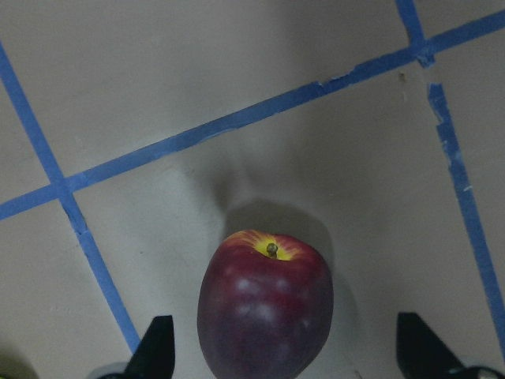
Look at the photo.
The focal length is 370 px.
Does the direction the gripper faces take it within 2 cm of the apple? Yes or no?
Yes
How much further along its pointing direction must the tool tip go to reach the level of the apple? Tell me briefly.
Close to 1.9 cm.
